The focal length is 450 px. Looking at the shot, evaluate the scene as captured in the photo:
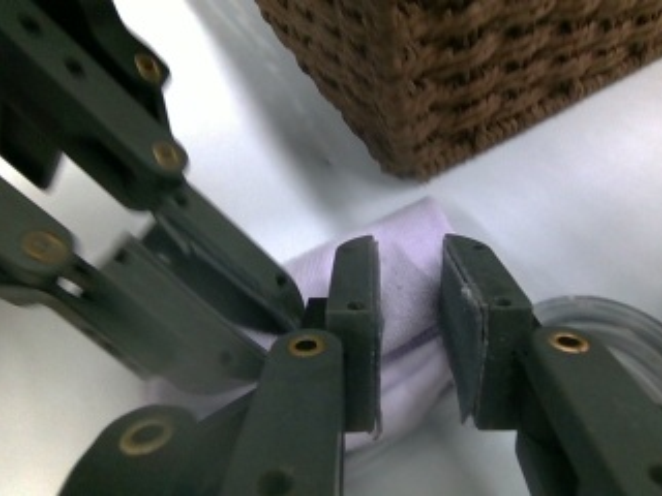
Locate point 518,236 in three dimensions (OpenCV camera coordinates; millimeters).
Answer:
(62, -4, 143)

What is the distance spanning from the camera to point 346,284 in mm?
81

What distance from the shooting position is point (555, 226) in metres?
0.142

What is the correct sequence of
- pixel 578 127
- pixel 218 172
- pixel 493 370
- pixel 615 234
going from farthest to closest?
pixel 218 172, pixel 578 127, pixel 615 234, pixel 493 370

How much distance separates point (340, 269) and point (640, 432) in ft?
0.173

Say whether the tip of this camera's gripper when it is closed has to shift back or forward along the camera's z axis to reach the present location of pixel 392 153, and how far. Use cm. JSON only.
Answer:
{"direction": "forward", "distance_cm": 4.3}

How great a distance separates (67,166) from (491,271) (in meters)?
0.198

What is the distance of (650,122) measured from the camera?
6.18 inches

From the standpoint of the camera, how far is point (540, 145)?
6.36 inches

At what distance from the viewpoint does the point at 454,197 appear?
6.18 inches

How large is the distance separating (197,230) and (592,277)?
0.113m

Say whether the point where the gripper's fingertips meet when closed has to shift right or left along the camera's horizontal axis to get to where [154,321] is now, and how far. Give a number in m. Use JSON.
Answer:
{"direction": "left", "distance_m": 0.051}

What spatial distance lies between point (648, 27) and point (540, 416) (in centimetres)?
16.7

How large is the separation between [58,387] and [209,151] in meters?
0.103

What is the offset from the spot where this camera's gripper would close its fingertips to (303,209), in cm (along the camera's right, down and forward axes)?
(-2.8, -2.3, 5.7)

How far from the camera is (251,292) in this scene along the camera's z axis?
0.356ft

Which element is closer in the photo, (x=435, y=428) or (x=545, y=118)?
(x=435, y=428)

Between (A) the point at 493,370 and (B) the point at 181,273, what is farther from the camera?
(B) the point at 181,273

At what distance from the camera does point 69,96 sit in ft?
0.320

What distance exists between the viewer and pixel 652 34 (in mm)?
160

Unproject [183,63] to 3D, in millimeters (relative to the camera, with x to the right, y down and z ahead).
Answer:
(-75, -95, 237)

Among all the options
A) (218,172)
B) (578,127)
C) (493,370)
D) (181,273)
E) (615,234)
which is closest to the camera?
(493,370)

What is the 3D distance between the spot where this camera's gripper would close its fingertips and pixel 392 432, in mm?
37

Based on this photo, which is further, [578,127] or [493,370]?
[578,127]

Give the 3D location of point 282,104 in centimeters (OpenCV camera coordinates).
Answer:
(-2.1, -6.4, 20.3)

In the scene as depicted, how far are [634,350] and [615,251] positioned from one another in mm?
33

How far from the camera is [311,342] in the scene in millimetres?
70
